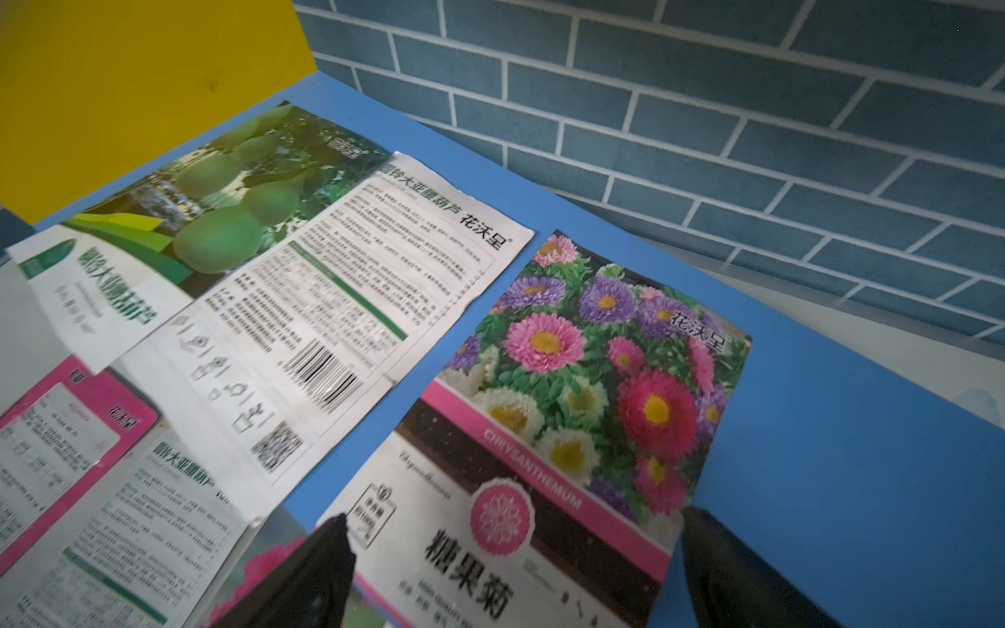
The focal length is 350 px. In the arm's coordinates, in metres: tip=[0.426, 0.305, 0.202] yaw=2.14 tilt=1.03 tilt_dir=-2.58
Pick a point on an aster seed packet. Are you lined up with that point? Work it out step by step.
Aster seed packet: at (521, 493)
Spot straight below the gripper: (508, 538)
Error right in the image ≈ 0.006 m
Error up in the image ≈ 0.015 m
Image right, in the arm's axes = (cos(yaw), sin(yaw)) = (cos(2.14), sin(2.14)) = (-0.539, 0.842)
Image up, in the arm's axes = (-sin(yaw), cos(yaw)) = (-0.842, -0.539)
Move = error right × image right + error up × image up = 0.006 × (-0.539, 0.842) + 0.015 × (-0.842, -0.539) = (-0.016, -0.003) m
New position = tip + move = (0.426, 0.305) + (-0.016, -0.003) = (0.410, 0.302) m
Distance to move = √((-0.016)² + (-0.003)²) = 0.016 m
Lined up (within 0.02 m)? 0.016 < 0.02, so yes
